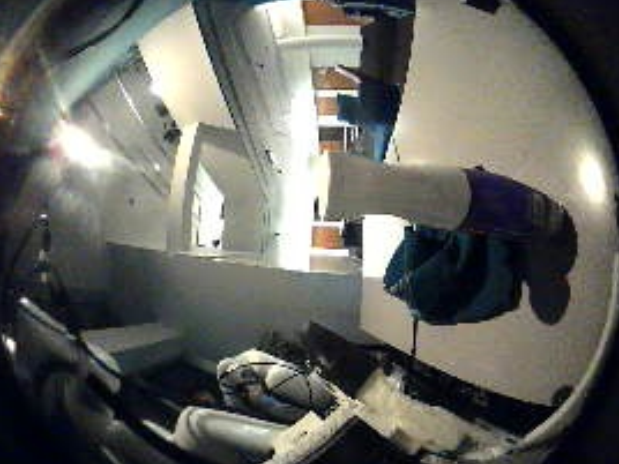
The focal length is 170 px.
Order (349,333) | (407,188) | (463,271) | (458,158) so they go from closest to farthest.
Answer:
(407,188)
(463,271)
(458,158)
(349,333)

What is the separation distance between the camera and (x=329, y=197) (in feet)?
0.36

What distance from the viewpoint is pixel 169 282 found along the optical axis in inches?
86.50

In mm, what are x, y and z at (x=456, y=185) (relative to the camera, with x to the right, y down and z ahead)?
(95, -32, 91)

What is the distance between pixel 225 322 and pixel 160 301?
129.9 centimetres

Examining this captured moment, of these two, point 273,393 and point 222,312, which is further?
point 222,312

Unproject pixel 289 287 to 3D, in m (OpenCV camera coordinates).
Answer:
(-0.245, 0.688, 2.103)

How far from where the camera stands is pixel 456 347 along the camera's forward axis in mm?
204

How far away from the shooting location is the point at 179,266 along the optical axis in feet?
7.27

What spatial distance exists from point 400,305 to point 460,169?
52.2cm

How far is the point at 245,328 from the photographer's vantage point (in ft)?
6.78

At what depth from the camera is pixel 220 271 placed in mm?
2175

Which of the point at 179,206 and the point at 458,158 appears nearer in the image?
the point at 458,158

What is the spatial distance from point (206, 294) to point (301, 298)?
4.435ft

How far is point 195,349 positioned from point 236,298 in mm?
1284

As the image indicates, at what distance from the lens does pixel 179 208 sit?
2499 millimetres

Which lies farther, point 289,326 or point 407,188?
point 289,326

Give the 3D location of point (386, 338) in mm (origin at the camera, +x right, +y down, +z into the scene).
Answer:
(289, 391, 547)

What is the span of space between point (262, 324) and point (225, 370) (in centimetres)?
181.1

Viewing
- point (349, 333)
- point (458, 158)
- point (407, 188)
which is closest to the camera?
point (407, 188)

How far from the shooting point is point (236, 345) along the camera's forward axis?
6.725ft

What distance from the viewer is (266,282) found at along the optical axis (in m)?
2.13

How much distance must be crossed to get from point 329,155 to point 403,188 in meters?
0.05
